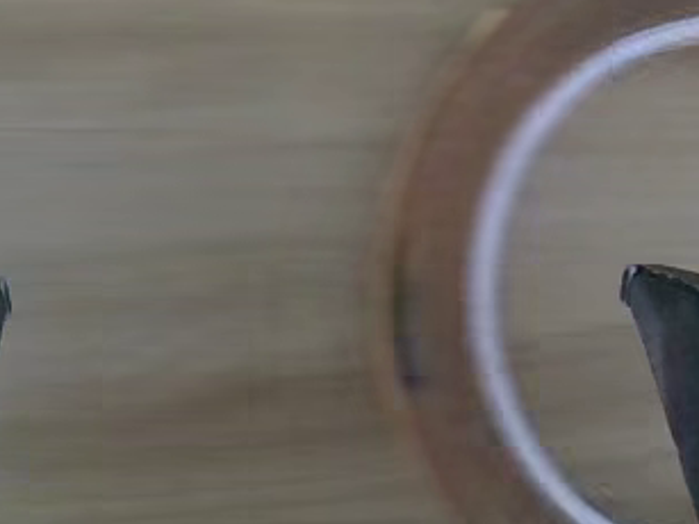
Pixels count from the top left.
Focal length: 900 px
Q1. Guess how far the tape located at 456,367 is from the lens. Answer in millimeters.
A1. 144 mm

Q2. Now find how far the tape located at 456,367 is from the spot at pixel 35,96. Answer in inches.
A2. 3 in

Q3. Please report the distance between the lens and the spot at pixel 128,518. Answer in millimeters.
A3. 137 mm

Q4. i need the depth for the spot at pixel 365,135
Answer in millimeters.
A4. 145 mm

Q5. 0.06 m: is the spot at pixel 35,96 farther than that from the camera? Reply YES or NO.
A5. YES

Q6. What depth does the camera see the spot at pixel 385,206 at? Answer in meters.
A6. 0.15 m

